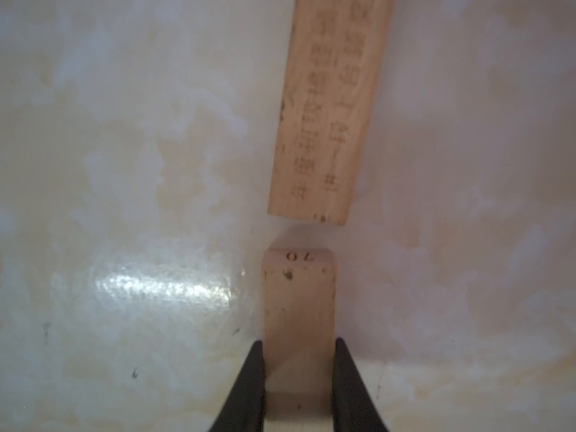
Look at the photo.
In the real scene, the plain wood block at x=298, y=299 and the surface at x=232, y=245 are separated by 3.1 centimetres, point to point.
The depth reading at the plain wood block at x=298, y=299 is 7.9 centimetres.
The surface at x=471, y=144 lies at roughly 8.1 centimetres from the camera.
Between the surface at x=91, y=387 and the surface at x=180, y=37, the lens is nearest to the surface at x=180, y=37.
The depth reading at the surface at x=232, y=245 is 9.1 centimetres.
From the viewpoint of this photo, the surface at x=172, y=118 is 8.0 centimetres away.
